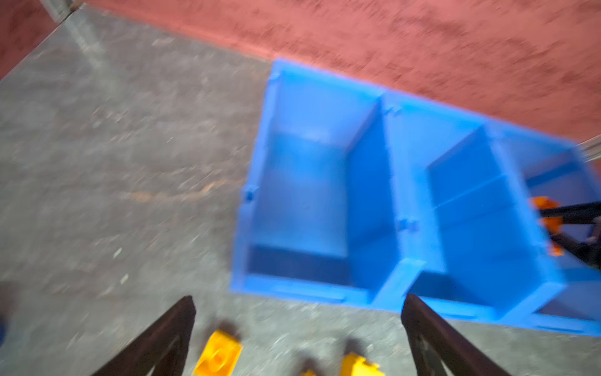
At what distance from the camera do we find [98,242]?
237 mm

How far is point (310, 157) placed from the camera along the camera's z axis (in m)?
0.339

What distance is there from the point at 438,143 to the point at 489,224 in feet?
0.424

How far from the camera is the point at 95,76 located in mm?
324

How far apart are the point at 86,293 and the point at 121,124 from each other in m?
0.206

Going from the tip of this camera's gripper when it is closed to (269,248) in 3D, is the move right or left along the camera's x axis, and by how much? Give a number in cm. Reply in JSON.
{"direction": "left", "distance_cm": 3.7}

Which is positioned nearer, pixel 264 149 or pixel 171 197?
pixel 264 149

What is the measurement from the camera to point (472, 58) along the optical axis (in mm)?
395

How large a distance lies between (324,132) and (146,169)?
257 mm

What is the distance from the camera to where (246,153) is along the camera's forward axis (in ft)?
1.059

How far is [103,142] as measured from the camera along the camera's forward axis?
28.4 centimetres

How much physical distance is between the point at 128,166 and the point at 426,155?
1.471ft

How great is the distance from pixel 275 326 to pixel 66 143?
343 mm

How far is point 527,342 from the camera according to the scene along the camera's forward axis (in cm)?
29.1

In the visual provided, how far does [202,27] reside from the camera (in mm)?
416

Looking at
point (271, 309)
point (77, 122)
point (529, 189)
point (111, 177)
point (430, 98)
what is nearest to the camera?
point (271, 309)

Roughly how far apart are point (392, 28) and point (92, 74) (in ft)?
1.626

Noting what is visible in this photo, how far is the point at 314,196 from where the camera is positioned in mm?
310

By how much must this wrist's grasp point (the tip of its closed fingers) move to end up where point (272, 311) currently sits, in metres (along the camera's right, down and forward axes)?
(-0.029, 0.085, 0.151)

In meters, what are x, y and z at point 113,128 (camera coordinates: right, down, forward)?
(-0.259, -0.075, 0.295)

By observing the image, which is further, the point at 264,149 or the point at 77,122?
the point at 77,122

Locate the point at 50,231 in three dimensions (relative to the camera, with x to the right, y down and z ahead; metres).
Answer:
(-0.272, 0.047, 0.232)

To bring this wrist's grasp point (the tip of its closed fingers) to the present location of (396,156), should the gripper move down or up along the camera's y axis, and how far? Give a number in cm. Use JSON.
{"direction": "up", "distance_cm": 8.1}

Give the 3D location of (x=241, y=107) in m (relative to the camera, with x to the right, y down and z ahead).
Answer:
(-0.095, -0.124, 0.357)

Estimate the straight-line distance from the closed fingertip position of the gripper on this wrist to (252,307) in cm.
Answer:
17.6

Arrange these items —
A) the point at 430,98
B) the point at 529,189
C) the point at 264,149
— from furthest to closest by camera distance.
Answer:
1. the point at 430,98
2. the point at 529,189
3. the point at 264,149
